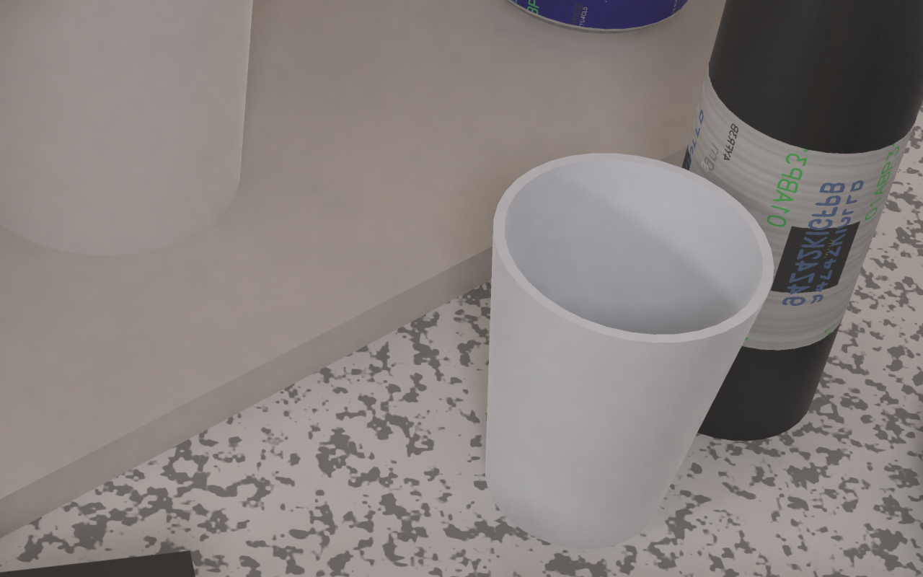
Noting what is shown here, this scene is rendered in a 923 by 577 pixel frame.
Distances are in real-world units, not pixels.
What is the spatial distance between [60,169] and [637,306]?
0.177m

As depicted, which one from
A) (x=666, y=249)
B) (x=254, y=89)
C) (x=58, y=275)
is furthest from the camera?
(x=254, y=89)

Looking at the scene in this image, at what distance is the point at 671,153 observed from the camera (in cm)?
67.7

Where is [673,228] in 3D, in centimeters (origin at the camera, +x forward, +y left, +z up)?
(54.8, -6.0, 1.7)

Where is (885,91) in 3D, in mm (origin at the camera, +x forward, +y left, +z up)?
(511, -112, 52)

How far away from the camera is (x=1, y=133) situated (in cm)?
57.7

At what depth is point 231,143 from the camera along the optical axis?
1.984 feet

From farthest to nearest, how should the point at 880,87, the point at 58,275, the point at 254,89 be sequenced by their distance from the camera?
the point at 254,89 → the point at 58,275 → the point at 880,87

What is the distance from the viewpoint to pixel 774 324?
0.566 m

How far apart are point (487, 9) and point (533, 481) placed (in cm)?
24.5

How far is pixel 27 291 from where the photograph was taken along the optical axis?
1.914 feet

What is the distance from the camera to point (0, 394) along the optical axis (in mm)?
551

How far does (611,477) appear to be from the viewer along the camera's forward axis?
0.532 meters

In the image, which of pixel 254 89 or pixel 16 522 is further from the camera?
pixel 254 89

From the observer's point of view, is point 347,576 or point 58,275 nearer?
point 347,576

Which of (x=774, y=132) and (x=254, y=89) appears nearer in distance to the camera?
(x=774, y=132)

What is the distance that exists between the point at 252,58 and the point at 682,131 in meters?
0.155

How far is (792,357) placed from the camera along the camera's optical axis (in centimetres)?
57.8

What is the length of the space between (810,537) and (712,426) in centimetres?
4.7

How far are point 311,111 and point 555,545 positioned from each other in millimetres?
191

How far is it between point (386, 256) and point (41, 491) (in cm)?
14.1

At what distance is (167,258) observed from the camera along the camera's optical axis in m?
0.602

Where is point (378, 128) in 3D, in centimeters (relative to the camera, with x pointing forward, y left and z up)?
(66.5, 2.9, 5.5)
